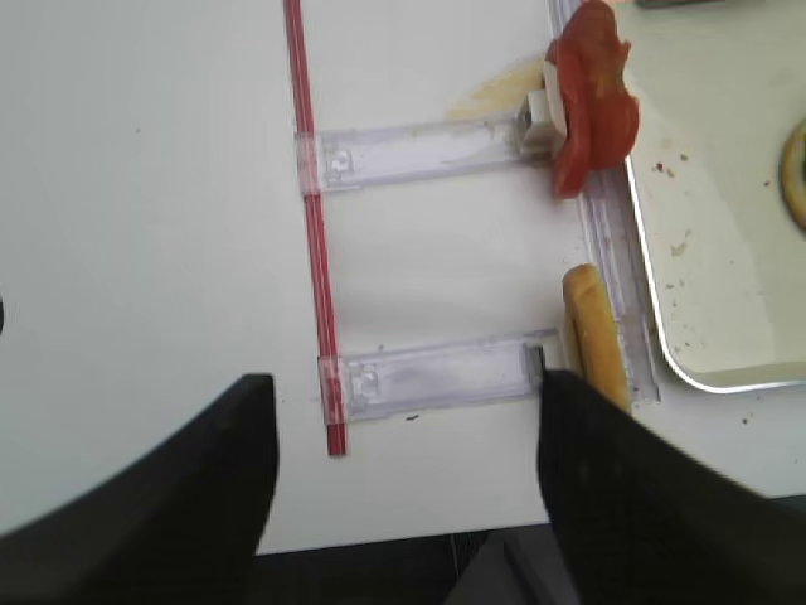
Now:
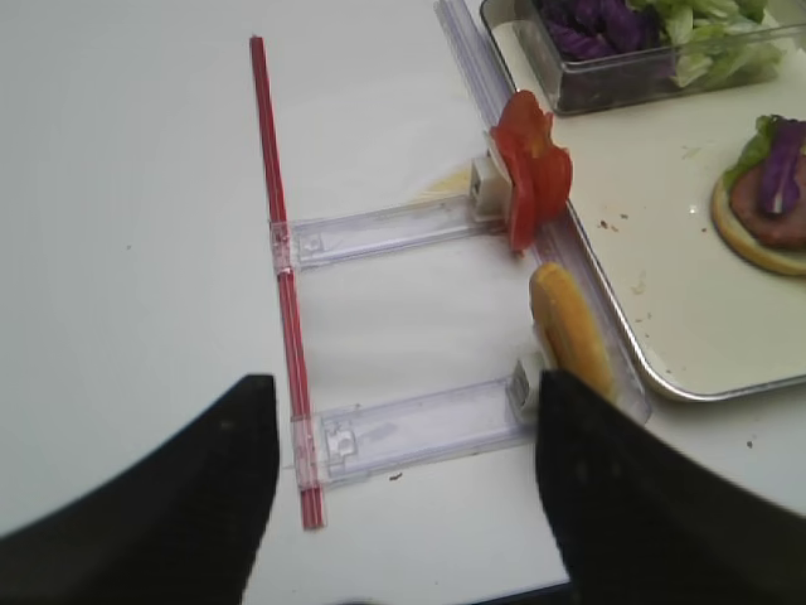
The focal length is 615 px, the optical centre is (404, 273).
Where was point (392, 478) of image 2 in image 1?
[409, 418]
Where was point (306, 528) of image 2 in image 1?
[331, 455]
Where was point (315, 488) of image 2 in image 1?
[339, 423]
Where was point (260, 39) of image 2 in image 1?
out of view
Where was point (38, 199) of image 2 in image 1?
[41, 72]
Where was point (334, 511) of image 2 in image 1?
[355, 443]
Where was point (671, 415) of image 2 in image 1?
[678, 388]
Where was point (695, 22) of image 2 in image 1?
out of view
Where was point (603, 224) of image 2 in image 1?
[659, 167]
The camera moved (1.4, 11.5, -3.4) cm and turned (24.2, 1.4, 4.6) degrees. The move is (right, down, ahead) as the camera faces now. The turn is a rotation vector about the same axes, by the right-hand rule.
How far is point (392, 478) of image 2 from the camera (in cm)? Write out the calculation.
Same point in image 1: (409, 418)
Lens distortion: small
Without the rotation = (409, 418) rotated by (-24.2, -1.4, -4.6) degrees = (420, 743)
Disparity in y = 743 - 478 = 265 px
Pixels from centre = 743 - 273 = 470 px
Depth = (focal length * move down - pixels from centre * move ahead) / disparity = (615 * 11.5 - 470 * (-3.4)) / 265 = (7072.5 - (-1598)) / 265 = 8670.5 / 265 = 32.7 cm
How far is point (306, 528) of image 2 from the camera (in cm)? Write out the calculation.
Same point in image 1: (331, 455)
Lens distortion: small
Without the rotation = (331, 455) rotated by (-24.2, -1.4, -4.6) degrees = (325, 811)
Disparity in y = 811 - 528 = 283 px
Pixels from centre = 811 - 273 = 538 px
Depth = (focal length * move down - pixels from centre * move ahead) / disparity = (615 * 11.5 - 538 * (-3.4)) / 283 = (7072.5 - (-1829.2)) / 283 = 8901.7 / 283 = 31.5 cm
